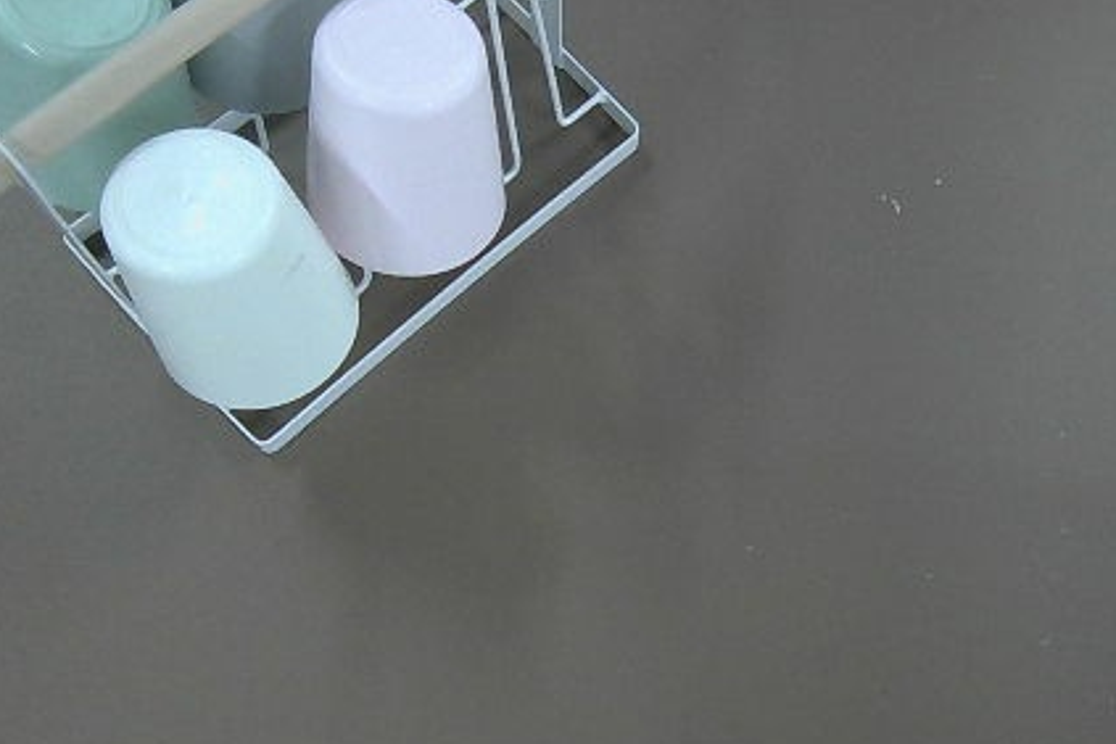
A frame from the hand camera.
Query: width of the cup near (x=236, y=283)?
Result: Around 2.6 in, I'd say.
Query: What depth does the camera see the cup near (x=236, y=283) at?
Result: Roughly 15.6 in from the viewpoint.
